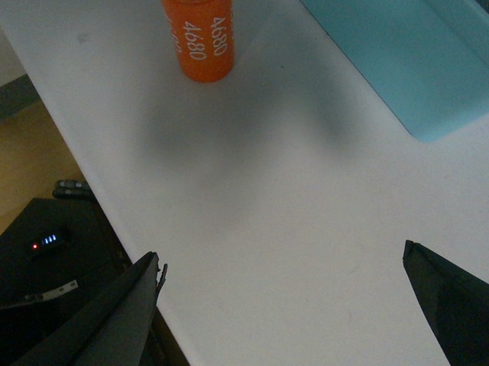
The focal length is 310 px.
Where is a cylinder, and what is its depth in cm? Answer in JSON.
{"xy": [199, 34], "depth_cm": 19.2}
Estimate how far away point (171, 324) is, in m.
0.21
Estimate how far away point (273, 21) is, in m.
0.27
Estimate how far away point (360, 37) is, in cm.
22.0
